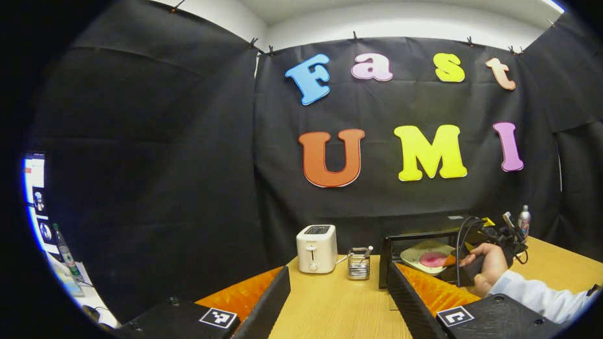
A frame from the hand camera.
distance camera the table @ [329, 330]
31.0cm
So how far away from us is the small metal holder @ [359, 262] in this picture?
58.4cm
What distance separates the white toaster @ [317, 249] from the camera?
63.2cm
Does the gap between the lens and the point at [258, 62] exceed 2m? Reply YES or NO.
NO
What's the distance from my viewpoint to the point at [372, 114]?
93.8cm
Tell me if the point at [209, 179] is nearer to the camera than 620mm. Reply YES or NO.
NO
